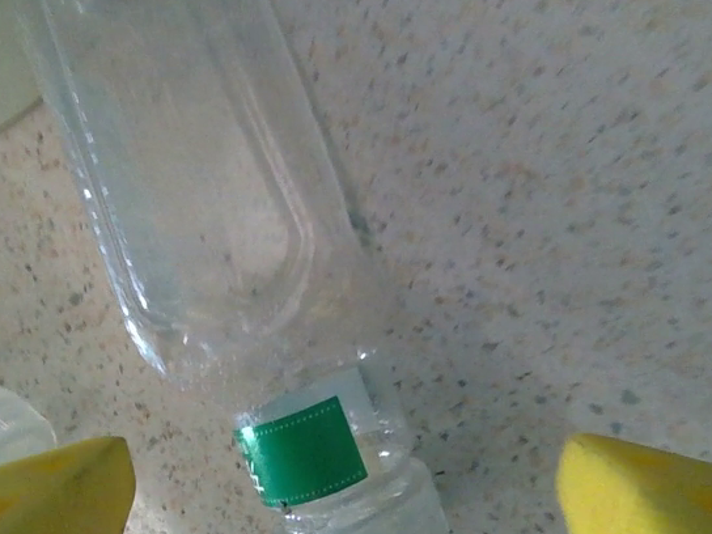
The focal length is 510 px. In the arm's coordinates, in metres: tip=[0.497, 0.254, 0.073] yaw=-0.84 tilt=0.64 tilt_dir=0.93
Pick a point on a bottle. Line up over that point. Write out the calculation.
Bottle: pixel (253, 299)
Where the gripper would land: (353, 446)
Error right in the picture ≈ -0.018 m
Error up in the picture ≈ 0.031 m
Picture right, in the arm's axes = (cos(yaw), sin(yaw)) = (cos(-0.84), sin(-0.84)) = (0.667, -0.745)
Picture up, in the arm's axes = (-sin(yaw), cos(yaw)) = (0.745, 0.667)
Move = error right × picture right + error up × picture up = -0.018 × (0.667, -0.745) + 0.031 × (0.745, 0.667) = (0.011, 0.034) m
New position = tip + move = (0.497, 0.254) + (0.011, 0.034) = (0.508, 0.288) m
Length of the move = √(0.011² + 0.034²) = 0.036 m
Lined up to begin with (within 0.02 m)? 0.036 ≥ 0.02, so no
